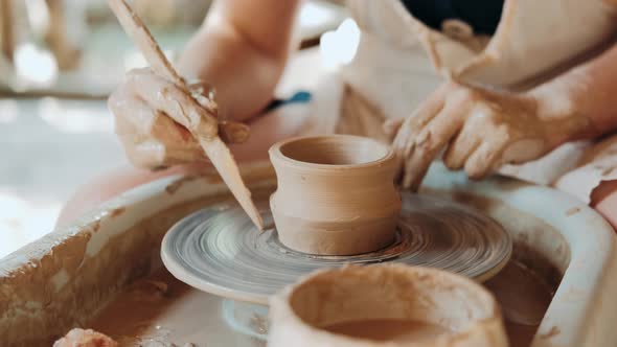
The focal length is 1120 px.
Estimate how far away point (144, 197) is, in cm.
103.8
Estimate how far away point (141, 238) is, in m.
1.024
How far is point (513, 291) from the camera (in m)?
0.989
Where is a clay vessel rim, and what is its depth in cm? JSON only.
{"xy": [413, 272], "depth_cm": 75.0}
